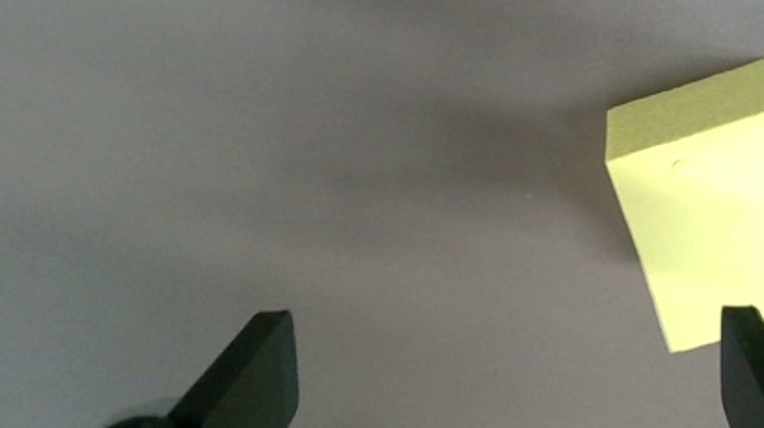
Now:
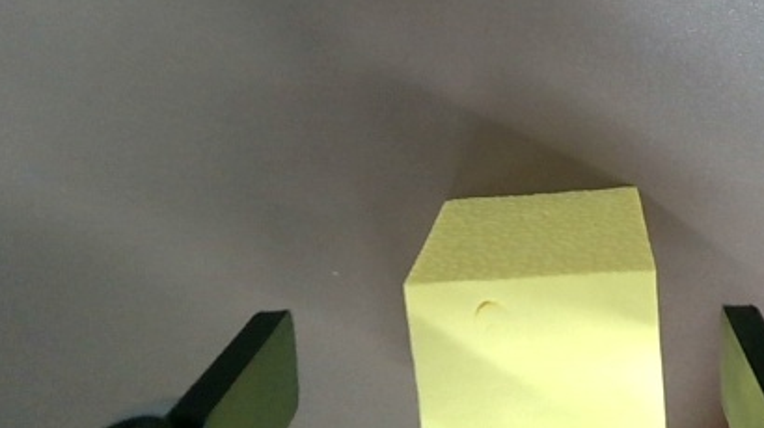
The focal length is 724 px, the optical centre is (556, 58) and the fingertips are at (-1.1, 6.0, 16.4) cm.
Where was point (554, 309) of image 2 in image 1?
[736, 150]
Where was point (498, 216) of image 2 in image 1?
[659, 106]
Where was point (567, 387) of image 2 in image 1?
[762, 212]
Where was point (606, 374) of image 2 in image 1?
out of view
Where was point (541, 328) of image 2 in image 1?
[728, 168]
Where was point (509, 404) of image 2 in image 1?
[716, 239]
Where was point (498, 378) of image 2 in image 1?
[702, 221]
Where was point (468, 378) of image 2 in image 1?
[677, 228]
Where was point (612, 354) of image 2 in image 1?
out of view
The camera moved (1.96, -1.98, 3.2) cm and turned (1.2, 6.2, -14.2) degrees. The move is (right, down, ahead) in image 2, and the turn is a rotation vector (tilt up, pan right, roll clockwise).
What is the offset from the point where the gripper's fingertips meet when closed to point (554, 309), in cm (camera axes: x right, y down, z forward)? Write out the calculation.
Match in image 1: (736, 150)
Lens distortion: small
Without the rotation = (736, 150) rotated by (-1.2, -6.2, 14.2) degrees = (627, 195)
Parallax in y = 195 - 309 = -114 px
Pixels from centre = 195 - 58 = 137 px
Depth = (focal length * move down - pixels from centre * move ahead) / parallax = (724 * (-1.98) - 137 * 3.2) / (-114) = (-1433.52 - 438.4) / (-114) = -1871.92 / (-114) = 16.4 cm
Right of the camera = (x - centre x) * depth / focal length = (554 - 556) * 16.4 / 724 = 0.0 cm
Down from the camera = (y - centre y) * depth / focal length = (309 - 58) * 16.4 / 724 = 5.7 cm
From the fingertips = (right, down, depth) - fingertips = (0.0, 5.7, 16.4) - (-1.1, 6.0, 16.4) = (1.1, -0.3, 0.0) cm
Would closing now pinch that exact spot? yes
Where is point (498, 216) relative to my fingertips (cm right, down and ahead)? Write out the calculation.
Match in image 1: (659, 106)
Lens distortion: small
Without the rotation = (659, 106) rotated by (-1.2, -6.2, 14.2) degrees = (564, 135)
Parallax in y = 135 - 216 = -81 px
Pixels from centre = 135 - 58 = 77 px
Depth = (focal length * move down - pixels from centre * move ahead) / parallax = (724 * (-1.98) - 77 * 3.2) / (-81) = (-1433.52 - 246.4) / (-81) = -1679.92 / (-81) = 20.7 cm
Right of the camera = (x - centre x) * depth / focal length = (498 - 556) * 20.7 / 724 = -1.7 cm
Down from the camera = (y - centre y) * depth / focal length = (216 - 58) * 20.7 / 724 = 4.5 cm
From the fingertips = (right, down, depth) - fingertips = (-1.7, 4.5, 20.7) - (-1.1, 6.0, 16.4) = (-0.6, -1.5, 4.3) cm
Would closing now pinch that exact spot? no
